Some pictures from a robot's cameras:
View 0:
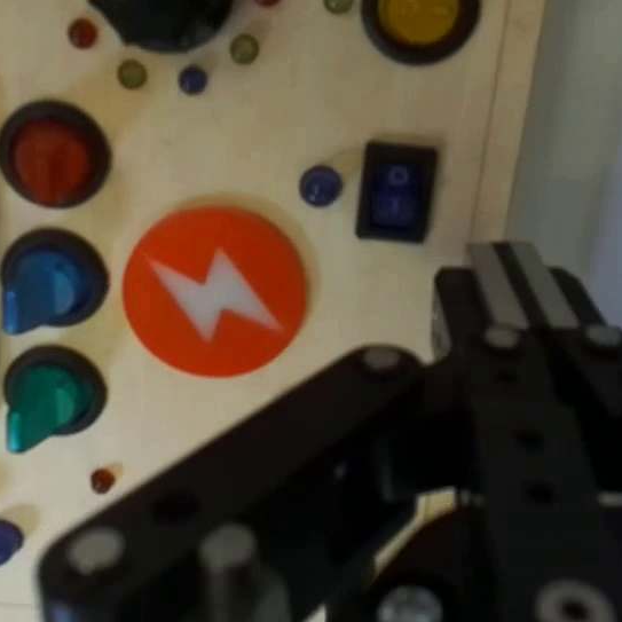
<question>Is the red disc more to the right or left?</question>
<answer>Left</answer>
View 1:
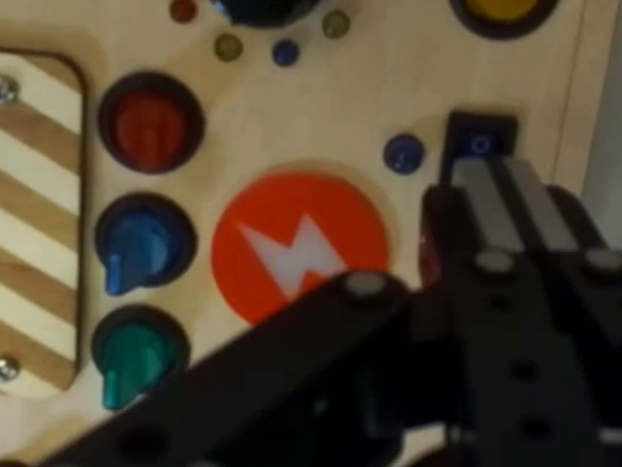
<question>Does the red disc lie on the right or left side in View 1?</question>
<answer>Left</answer>
